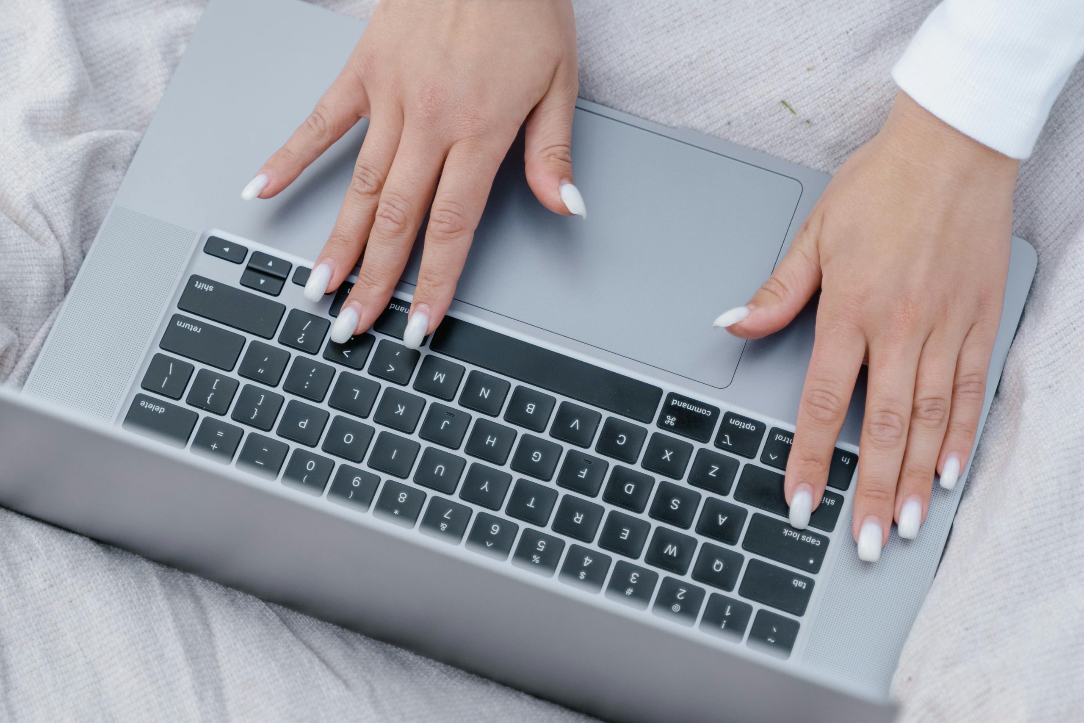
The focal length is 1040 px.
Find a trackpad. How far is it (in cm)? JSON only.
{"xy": [634, 249], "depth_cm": 41.0}
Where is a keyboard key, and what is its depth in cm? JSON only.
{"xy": [546, 369], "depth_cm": 39.5}
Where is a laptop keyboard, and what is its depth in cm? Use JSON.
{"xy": [496, 448], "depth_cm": 38.8}
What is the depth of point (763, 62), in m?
0.441
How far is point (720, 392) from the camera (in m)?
0.397
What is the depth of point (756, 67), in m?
0.441
